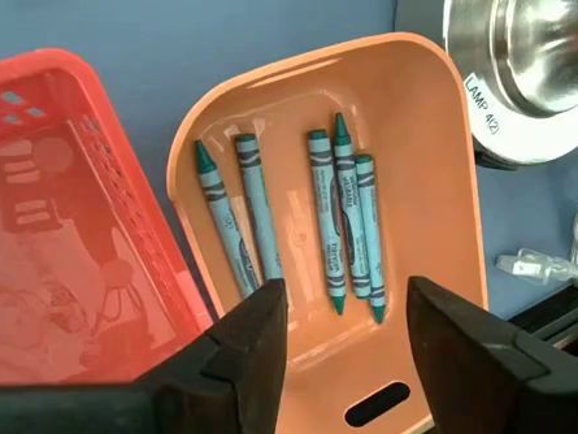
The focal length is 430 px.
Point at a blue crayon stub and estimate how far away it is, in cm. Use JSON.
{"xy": [244, 142], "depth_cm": 17.2}
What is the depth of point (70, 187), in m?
0.155
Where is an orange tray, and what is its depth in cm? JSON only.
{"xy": [382, 78], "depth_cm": 16.0}
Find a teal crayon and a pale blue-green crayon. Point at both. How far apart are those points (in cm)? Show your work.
Teal crayon: pixel (320, 140), depth ≈ 18.3 cm
Pale blue-green crayon: pixel (365, 173), depth ≈ 19.5 cm
Difference across the image ≈ 2.5 cm
Depth difference = 19.5 − 18.3 = 1.2 cm
Distance = √(difference across the image² + depth difference²) = √(2.5² + 1.2²) = 2.8 cm
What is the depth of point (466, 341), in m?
0.074
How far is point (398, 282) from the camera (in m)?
0.225
